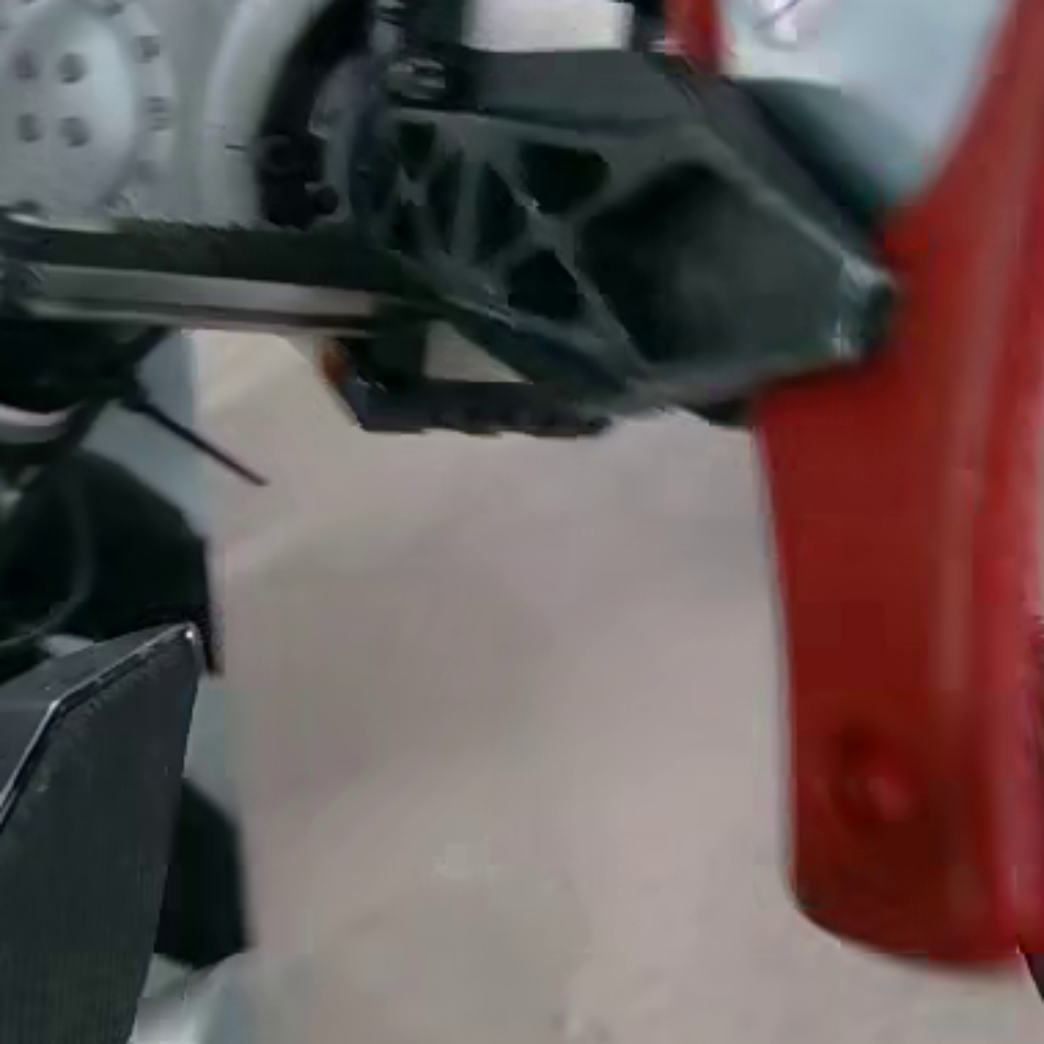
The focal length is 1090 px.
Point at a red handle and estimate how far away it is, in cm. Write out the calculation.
Location: (902, 462)
Edges: (758, 403), (1042, 429)
Size in pixels = √((1042 - 758)² + (429 - 403)²) = 285 px
Actual size ≈ 1.7 cm
Depth = focal length · actual size / size in pixels = 1090 · 1.7 / 285 = 6.5 cm
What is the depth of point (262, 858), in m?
0.251
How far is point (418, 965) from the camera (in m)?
0.215
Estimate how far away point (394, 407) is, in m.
0.141
